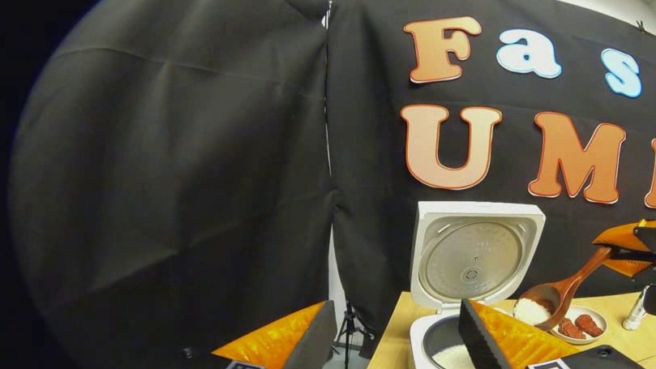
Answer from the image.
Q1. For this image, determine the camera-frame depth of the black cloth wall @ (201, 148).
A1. Depth: 48.7cm.

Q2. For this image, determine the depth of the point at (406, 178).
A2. Depth: 85.3cm.

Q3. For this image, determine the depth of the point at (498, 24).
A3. Depth: 59.9cm.

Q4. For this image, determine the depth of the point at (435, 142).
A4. Depth: 77.0cm.

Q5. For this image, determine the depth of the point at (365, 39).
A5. Depth: 86.0cm.

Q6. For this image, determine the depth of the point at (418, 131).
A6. Depth: 79.6cm.

